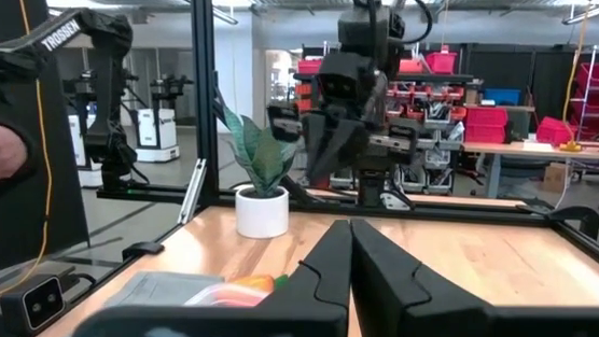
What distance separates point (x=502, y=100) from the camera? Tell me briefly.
Maybe 11.3 feet.

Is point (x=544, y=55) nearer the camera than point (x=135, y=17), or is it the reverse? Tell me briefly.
Point (x=544, y=55), by the look of it.

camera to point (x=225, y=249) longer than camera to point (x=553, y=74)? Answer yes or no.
no

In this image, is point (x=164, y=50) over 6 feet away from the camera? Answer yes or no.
yes

